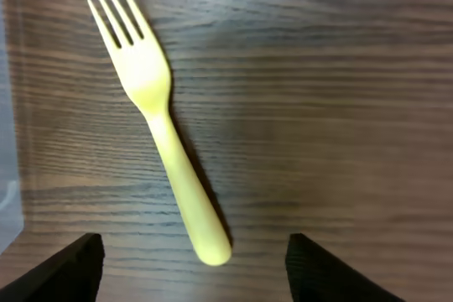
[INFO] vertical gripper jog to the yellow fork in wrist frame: up by 5.7 cm
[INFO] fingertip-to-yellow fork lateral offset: left by 2.6 cm
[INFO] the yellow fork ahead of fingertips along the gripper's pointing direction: 6.6 cm
